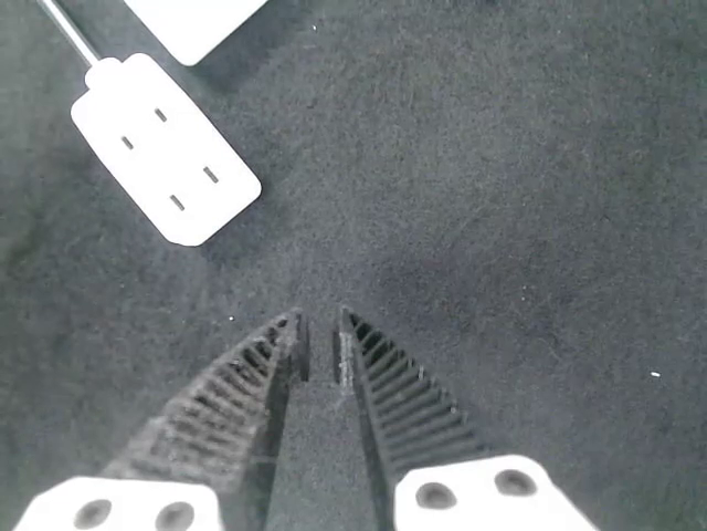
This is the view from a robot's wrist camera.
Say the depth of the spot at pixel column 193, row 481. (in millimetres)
around 82mm
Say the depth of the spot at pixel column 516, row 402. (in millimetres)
around 164mm
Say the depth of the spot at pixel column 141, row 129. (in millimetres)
around 137mm
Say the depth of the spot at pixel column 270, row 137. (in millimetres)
around 156mm
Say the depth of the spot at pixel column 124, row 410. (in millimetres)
around 159mm
